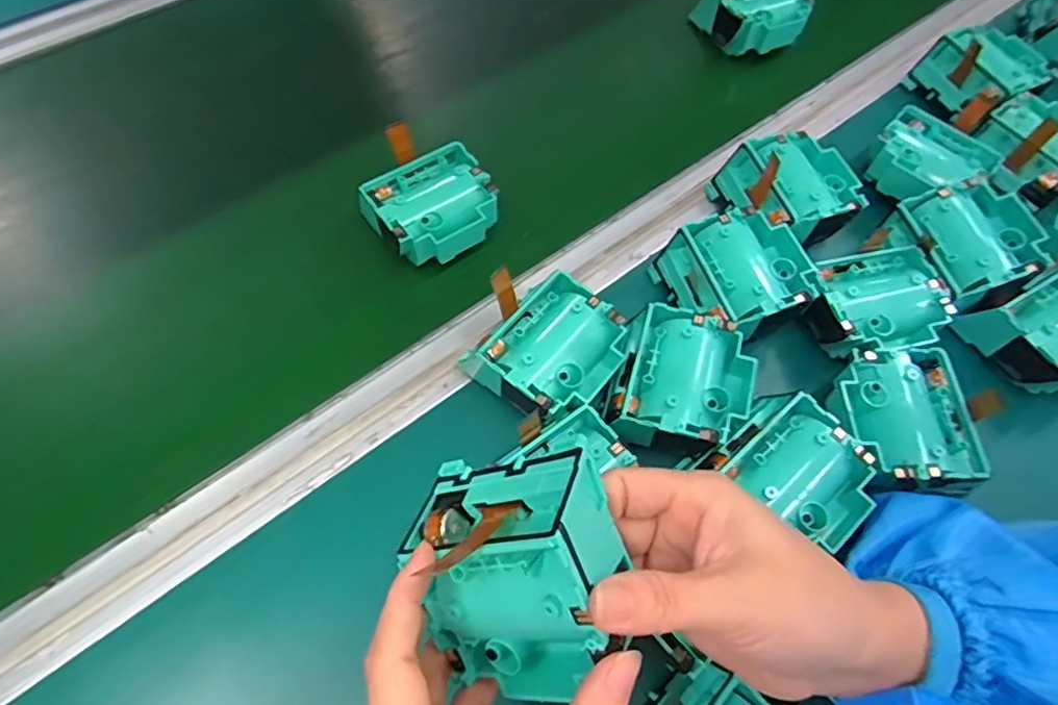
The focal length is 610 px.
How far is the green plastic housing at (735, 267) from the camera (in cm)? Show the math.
Edge pixels: (677, 305), (790, 230)
True span ≈ 8.5 cm
Span in pixels = √((790 − 677)² + (305 − 230)²) = 136 px
Depth = focal length × true span / span in pixels = 610 × 8.5 / 136 = 38.1 cm
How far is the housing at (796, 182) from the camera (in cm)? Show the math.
Edge pixels: (732, 155), (859, 212)
True span ≈ 9.6 cm
Span in pixels = √((859 − 732)² + (212 − 155)²) = 139 px
Depth = focal length × true span / span in pixels = 610 × 9.6 / 139 = 42.1 cm
